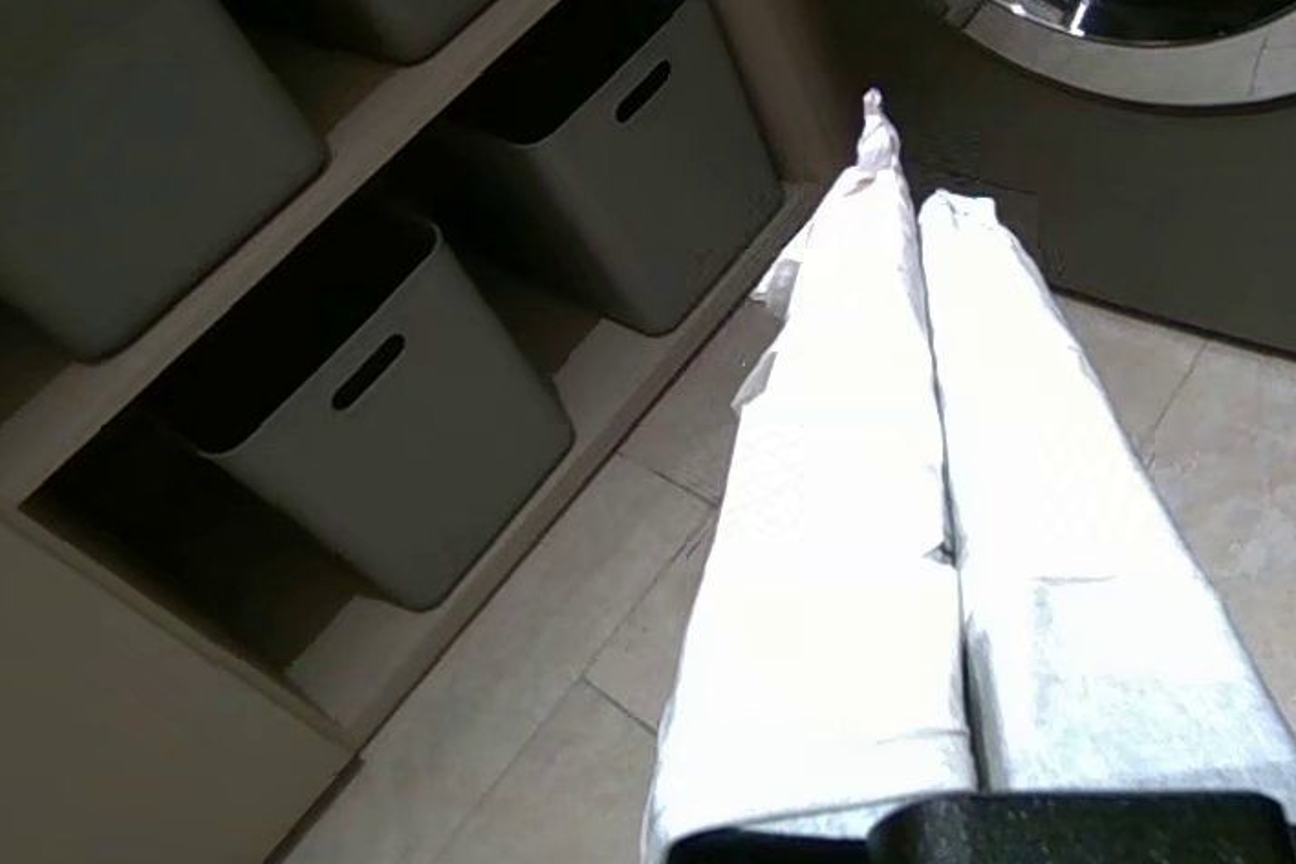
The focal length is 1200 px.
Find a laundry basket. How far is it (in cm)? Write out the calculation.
Location: (359, 394)
Endpoints: (283, 509), (473, 286)
Size in the image = √((473 - 283)² + (509 - 286)²) = 293 px
Physical size ≈ 25.0 cm
Depth = focal length · physical size / size in the image = 1200 · 25.0 / 293 = 102.4 cm
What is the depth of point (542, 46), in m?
1.30
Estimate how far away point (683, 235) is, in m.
1.32
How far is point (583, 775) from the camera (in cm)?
107.1
